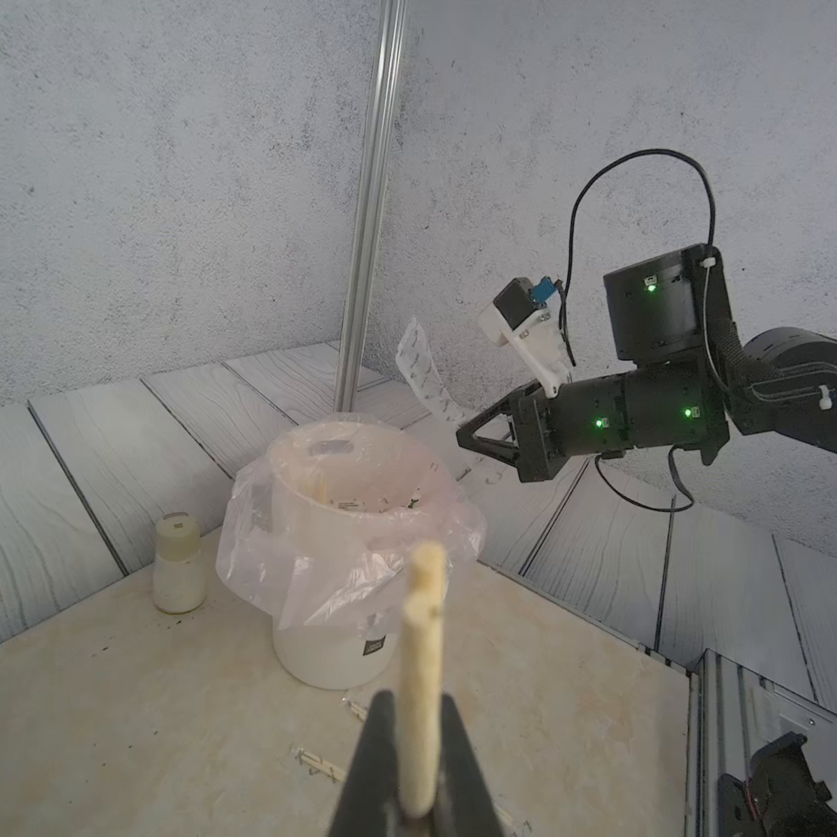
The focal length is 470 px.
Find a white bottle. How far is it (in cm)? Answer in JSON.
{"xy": [181, 568], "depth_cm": 56.3}
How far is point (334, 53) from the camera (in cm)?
64.0
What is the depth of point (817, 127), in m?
0.502
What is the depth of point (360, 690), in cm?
54.2
